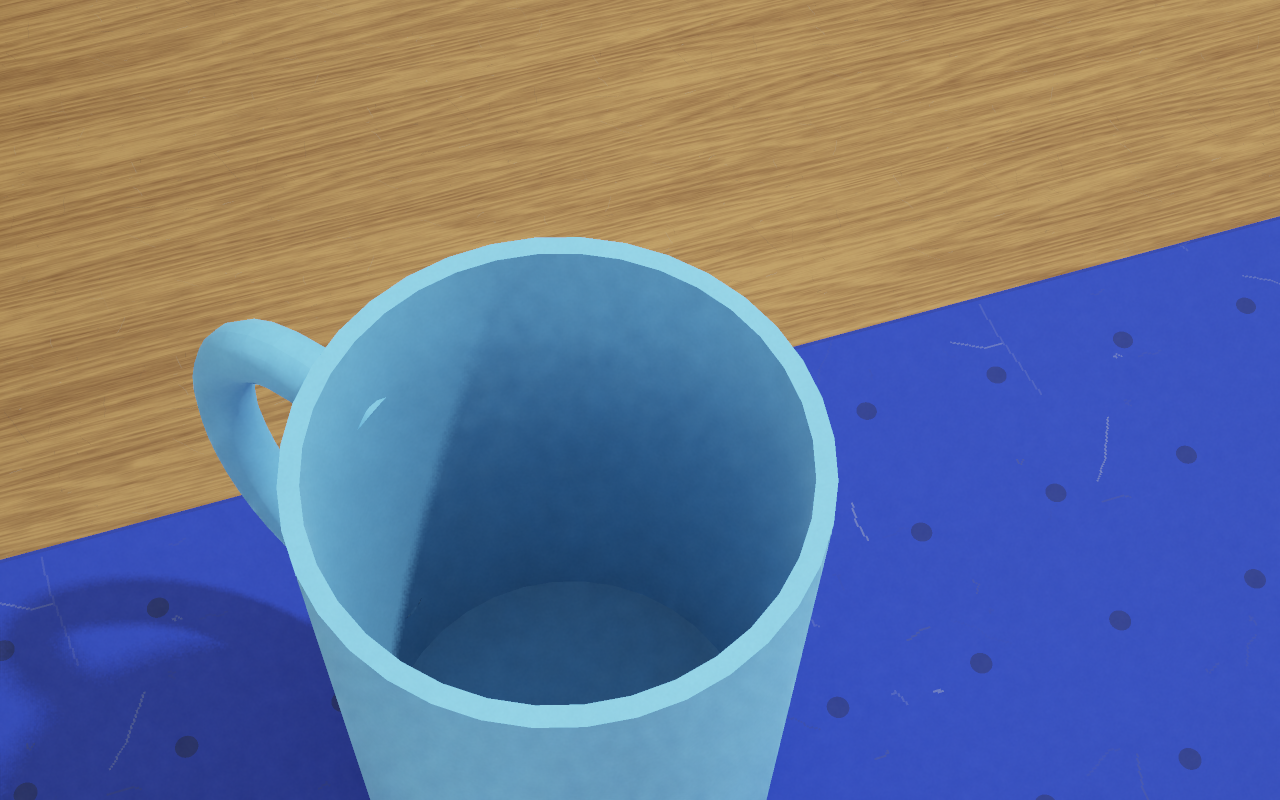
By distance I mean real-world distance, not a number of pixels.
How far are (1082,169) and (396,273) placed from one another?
596 mm

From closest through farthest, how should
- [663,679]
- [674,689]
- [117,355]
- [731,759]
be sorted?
[674,689], [731,759], [663,679], [117,355]

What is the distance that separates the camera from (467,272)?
26.0cm

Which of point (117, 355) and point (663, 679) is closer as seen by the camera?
point (663, 679)

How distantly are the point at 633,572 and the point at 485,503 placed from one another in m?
0.041

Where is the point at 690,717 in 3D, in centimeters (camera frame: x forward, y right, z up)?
(23.2, 0.7, -4.1)

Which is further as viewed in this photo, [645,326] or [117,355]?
[117,355]

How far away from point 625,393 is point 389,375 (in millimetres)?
43

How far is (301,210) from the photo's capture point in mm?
1512

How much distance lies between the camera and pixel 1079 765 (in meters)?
0.342

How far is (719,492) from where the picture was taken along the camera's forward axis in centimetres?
30.0

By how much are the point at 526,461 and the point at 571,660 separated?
2.09 inches

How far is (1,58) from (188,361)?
1.239ft

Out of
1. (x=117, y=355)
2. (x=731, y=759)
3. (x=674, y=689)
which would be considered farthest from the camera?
(x=117, y=355)

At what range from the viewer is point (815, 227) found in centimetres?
151.3

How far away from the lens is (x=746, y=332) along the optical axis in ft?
0.842

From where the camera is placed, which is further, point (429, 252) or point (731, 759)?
point (429, 252)

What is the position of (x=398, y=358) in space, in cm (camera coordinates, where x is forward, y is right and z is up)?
(26.6, -3.6, 0.6)

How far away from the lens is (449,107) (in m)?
1.573

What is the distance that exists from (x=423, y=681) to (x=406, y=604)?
0.329 ft

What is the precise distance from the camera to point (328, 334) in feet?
4.750

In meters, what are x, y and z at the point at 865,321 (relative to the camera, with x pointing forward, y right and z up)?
(1.465, 0.184, 0.064)

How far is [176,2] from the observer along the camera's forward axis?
1631 millimetres
